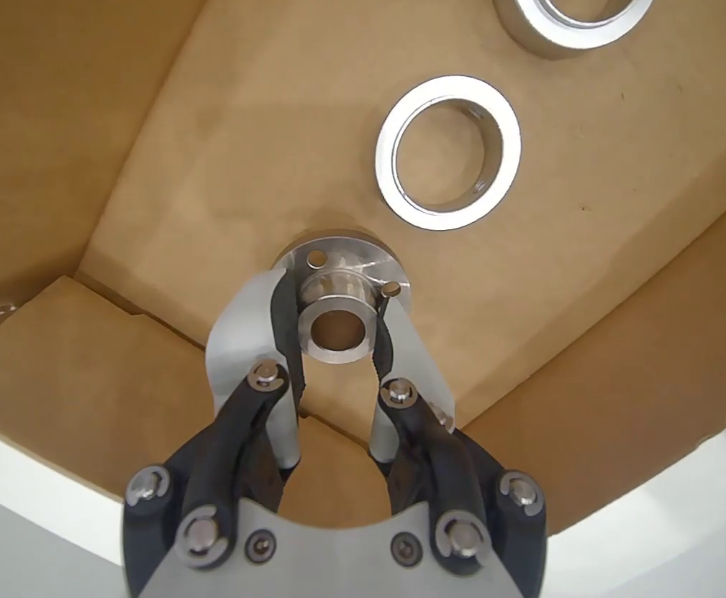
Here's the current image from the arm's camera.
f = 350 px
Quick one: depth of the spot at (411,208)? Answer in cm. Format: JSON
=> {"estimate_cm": 13}
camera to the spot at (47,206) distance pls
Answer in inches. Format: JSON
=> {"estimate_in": 4}
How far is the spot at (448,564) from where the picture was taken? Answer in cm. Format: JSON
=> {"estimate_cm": 6}
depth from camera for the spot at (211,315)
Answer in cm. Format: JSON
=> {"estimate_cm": 15}
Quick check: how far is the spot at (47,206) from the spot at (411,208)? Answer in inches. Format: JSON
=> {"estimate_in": 5}
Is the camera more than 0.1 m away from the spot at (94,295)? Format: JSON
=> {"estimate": true}
